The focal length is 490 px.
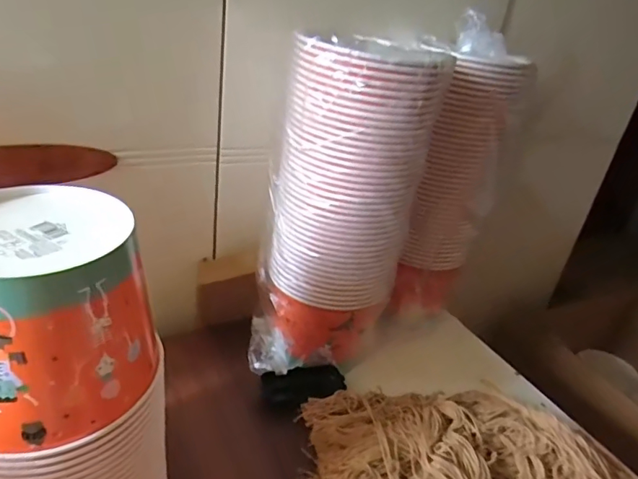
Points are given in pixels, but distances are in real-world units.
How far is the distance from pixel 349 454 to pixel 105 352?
0.314 m

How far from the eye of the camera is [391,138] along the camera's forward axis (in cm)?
49.7

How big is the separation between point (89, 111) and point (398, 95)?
2.497 ft

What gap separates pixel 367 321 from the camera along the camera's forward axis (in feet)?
2.176

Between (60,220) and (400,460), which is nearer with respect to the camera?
(60,220)

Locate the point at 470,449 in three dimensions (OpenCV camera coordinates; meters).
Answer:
(0.169, 0.234, 0.545)

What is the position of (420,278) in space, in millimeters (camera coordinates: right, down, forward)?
(152, 58, 733)

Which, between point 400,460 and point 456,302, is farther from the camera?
point 456,302

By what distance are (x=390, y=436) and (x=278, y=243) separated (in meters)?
0.266

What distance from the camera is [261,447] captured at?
0.565 m

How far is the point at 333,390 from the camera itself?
0.642 metres

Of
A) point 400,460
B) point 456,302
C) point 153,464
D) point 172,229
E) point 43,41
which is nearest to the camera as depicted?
point 153,464

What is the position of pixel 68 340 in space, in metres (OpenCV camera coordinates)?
(-0.162, 0.065, 0.317)

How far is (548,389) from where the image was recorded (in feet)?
3.620

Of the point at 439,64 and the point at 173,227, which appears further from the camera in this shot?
the point at 173,227

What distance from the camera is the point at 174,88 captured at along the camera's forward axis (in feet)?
3.238

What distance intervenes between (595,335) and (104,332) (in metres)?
1.591

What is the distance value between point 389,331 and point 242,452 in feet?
0.954

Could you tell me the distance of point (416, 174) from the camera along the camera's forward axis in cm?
56.0

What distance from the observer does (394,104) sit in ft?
1.570

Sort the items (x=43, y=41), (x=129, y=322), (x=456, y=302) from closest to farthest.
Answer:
1. (x=129, y=322)
2. (x=43, y=41)
3. (x=456, y=302)

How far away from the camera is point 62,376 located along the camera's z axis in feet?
1.052

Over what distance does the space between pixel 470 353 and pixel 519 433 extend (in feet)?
0.714
